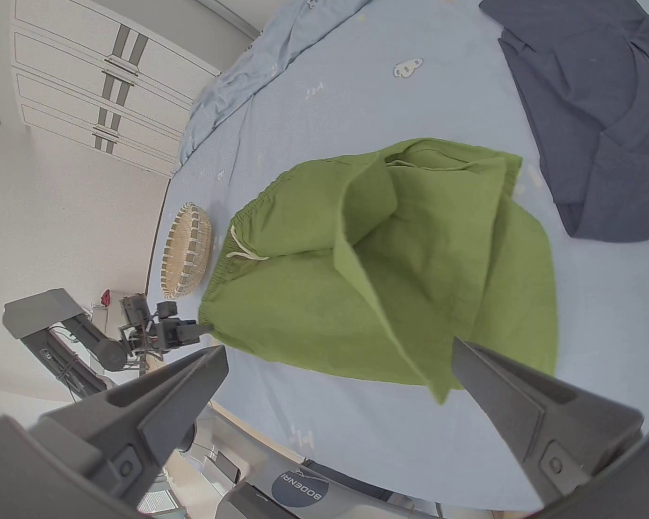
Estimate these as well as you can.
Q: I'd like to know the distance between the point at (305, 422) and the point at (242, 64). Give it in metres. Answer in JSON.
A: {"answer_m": 1.081}
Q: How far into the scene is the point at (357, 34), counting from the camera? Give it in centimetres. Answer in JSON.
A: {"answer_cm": 39.1}
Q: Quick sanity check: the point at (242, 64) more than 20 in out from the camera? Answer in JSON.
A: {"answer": true}
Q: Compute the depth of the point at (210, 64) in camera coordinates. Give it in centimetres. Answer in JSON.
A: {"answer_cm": 102.3}
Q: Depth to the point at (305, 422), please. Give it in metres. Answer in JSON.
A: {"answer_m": 0.313}
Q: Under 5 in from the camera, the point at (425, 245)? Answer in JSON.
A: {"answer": false}
